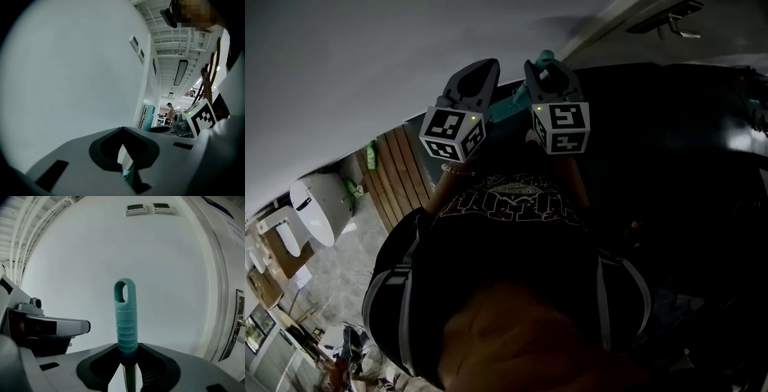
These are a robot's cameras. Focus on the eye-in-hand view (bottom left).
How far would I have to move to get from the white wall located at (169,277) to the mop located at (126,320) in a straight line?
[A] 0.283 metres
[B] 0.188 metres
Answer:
B
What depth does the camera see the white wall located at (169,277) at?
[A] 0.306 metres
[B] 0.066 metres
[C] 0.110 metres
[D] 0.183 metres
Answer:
D
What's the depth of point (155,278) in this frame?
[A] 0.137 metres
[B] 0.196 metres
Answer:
B
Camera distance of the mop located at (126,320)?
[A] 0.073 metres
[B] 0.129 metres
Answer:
A
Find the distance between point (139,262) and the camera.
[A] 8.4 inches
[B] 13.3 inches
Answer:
A
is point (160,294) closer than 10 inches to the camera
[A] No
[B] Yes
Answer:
B
